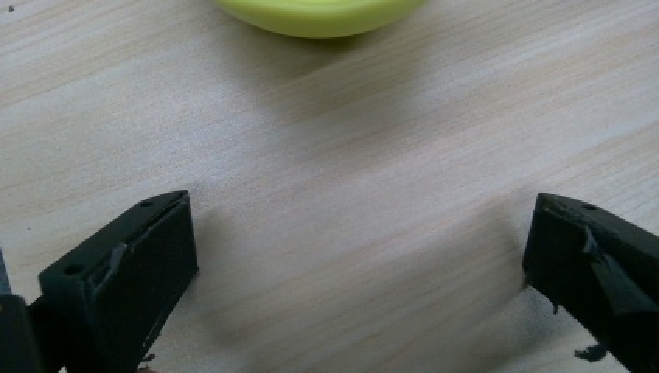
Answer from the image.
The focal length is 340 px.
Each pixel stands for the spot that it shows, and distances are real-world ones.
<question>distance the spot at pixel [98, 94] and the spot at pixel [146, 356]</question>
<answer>around 0.083 m</answer>
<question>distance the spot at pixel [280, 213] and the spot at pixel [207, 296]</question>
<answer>around 0.033 m</answer>
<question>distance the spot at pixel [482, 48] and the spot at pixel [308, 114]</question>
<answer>around 0.061 m</answer>
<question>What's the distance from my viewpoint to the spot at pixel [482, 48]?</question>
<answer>around 0.110 m</answer>
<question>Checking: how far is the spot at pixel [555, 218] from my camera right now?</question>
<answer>around 0.076 m</answer>
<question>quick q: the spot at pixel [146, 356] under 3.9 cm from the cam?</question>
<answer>nope</answer>
